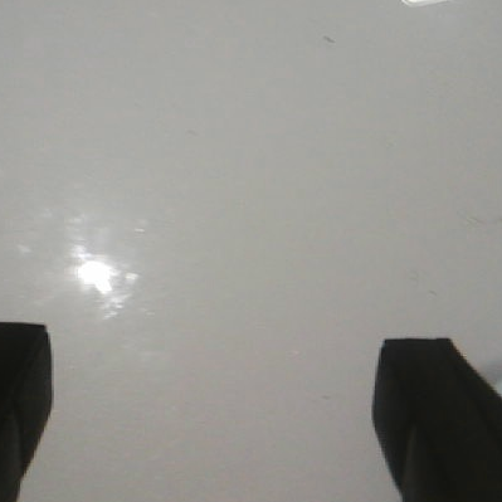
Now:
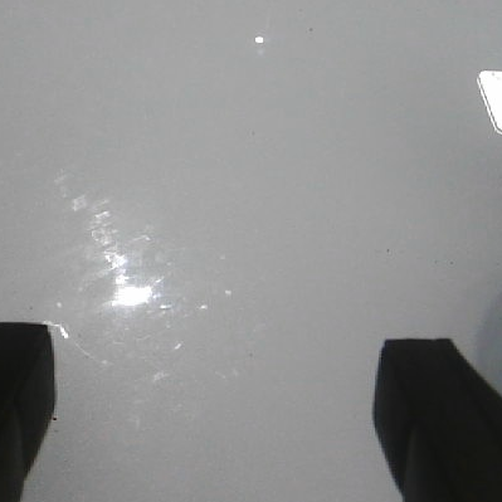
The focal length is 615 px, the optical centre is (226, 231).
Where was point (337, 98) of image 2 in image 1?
[218, 215]
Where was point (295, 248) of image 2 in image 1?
[211, 421]
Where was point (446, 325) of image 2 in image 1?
[369, 464]
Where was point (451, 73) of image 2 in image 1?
[324, 146]
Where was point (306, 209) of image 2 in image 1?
[213, 369]
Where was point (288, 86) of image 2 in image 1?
[165, 214]
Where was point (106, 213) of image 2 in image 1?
hidden
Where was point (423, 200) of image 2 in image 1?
[324, 320]
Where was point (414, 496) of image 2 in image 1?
on the gripper
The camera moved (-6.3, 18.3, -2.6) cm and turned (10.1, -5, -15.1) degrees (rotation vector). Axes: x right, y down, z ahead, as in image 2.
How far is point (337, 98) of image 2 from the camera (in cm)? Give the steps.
Same point in image 1: (218, 215)
Lens distortion: small
Without the rotation = (218, 215) rotated by (-10.1, 5, 15.1) degrees = (262, 329)
Parallax in y = 329 − 98 = 231 px
Pixels from centre = 329 − 231 = 98 px
Depth = (focal length × move down − pixels from centre × move ahead) / parallax = (615 × 18.3 − 98 × (-2.6)) / 231 = (11254.5 − (-254.8)) / 231 = 11509.3 / 231 = 49.8 cm
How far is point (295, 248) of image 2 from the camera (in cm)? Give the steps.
Same point in image 1: (211, 421)
Lens distortion: small
Without the rotation = (211, 421) rotated by (-10.1, 5, 15.1) degrees = (198, 542)
Parallax in y = 542 − 248 = 294 px
Pixels from centre = 542 − 231 = 311 px
Depth = (focal length × move down − pixels from centre × move ahead) / parallax = (615 × 18.3 − 311 × (-2.6)) / 294 = (11254.5 − (-808.6)) / 294 = 12063.1 / 294 = 41.0 cm
